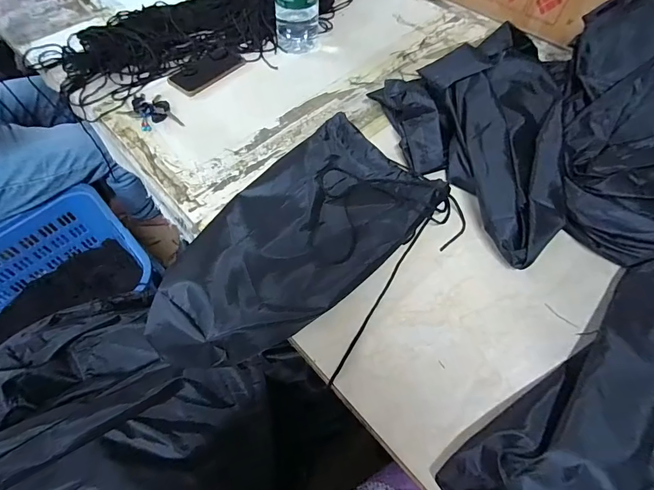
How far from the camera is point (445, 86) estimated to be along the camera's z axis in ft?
2.113

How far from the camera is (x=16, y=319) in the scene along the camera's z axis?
1032 mm

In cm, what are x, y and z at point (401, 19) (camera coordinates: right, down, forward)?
(16.8, -52.3, 88.1)

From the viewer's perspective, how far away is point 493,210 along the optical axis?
538 millimetres

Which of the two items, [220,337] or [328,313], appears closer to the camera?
[220,337]

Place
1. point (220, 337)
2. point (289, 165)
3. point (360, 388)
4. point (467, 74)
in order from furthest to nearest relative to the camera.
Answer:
1. point (467, 74)
2. point (289, 165)
3. point (360, 388)
4. point (220, 337)

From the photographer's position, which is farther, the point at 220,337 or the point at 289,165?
the point at 289,165

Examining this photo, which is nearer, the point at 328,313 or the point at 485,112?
the point at 328,313

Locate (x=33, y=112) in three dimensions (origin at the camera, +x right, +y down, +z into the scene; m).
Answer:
(-0.804, -0.363, 0.947)

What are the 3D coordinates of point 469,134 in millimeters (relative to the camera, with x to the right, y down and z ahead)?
(222, -175, 609)

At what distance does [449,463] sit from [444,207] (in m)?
0.348

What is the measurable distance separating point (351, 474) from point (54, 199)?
958mm

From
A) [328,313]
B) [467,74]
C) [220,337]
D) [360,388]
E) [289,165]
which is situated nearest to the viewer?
[220,337]

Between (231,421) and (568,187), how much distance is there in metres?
0.637

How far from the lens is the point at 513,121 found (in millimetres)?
637

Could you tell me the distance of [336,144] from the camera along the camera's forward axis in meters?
0.602

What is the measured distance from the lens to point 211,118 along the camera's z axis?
27.13 inches

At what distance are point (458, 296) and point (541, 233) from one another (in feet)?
0.464

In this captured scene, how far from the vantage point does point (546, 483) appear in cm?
39.5

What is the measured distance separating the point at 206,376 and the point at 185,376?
0.121 feet

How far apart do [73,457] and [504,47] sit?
0.905 m

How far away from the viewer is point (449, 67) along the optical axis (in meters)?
0.653

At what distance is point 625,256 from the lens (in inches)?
21.43
